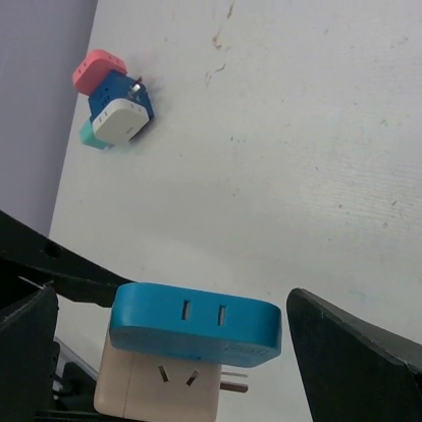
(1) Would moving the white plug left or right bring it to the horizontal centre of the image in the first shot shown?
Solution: right
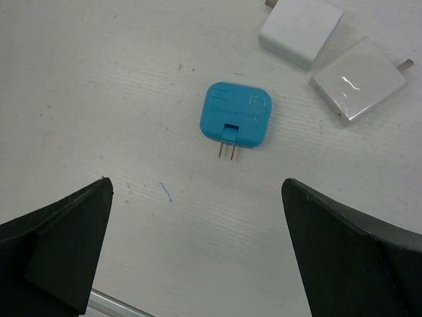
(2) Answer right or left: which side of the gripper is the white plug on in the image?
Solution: right
